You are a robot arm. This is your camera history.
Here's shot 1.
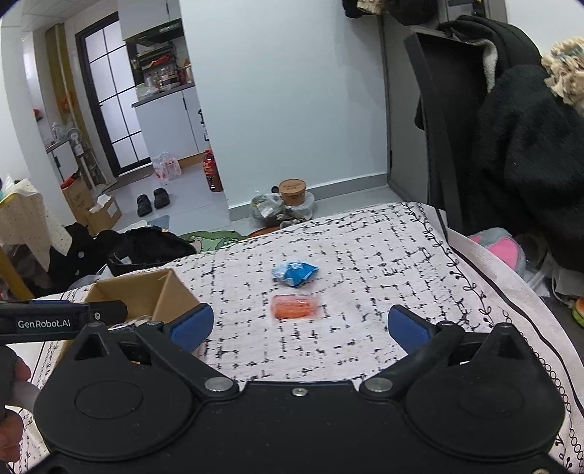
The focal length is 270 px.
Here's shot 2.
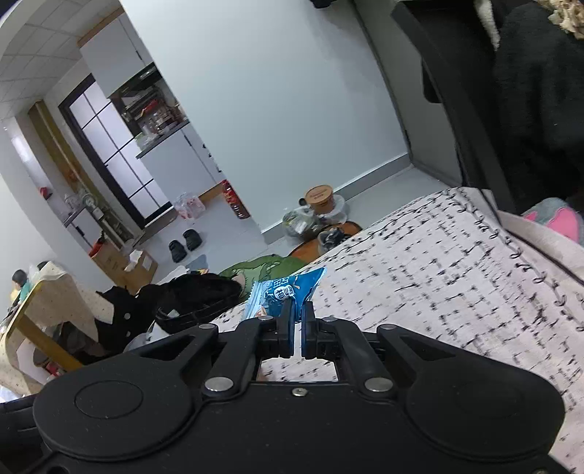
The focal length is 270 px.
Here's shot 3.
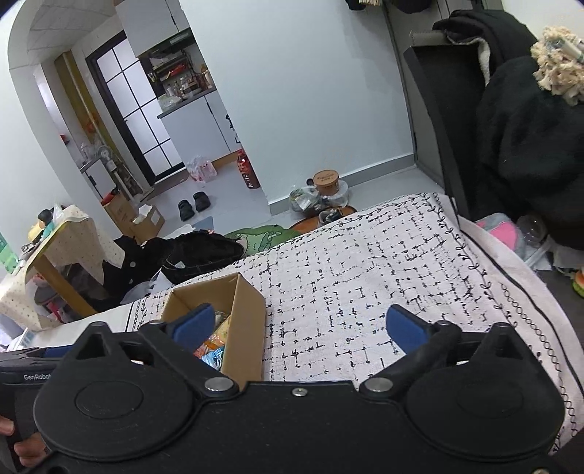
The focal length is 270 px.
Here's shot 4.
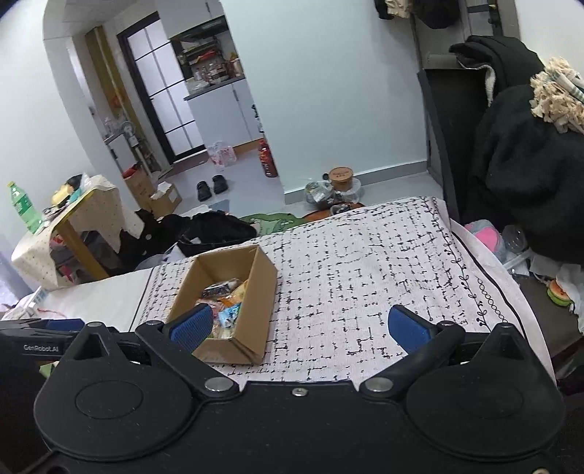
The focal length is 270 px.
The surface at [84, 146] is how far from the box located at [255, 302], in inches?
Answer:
69.3
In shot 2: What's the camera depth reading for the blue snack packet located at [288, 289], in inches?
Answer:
6.2
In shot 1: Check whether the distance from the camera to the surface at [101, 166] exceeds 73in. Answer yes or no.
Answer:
yes
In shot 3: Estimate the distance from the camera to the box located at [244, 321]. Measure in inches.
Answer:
15.1
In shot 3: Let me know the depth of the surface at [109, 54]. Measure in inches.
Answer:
77.9
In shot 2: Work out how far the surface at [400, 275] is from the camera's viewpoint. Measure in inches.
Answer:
13.7
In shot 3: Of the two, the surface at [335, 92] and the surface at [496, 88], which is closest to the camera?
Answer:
surface at [496, 88]
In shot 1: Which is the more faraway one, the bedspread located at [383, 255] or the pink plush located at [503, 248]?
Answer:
bedspread
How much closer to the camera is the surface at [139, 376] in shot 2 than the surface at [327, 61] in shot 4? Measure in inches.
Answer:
45.2
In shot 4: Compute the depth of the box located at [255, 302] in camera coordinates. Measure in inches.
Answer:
17.7
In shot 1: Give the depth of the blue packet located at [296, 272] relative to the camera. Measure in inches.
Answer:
14.6
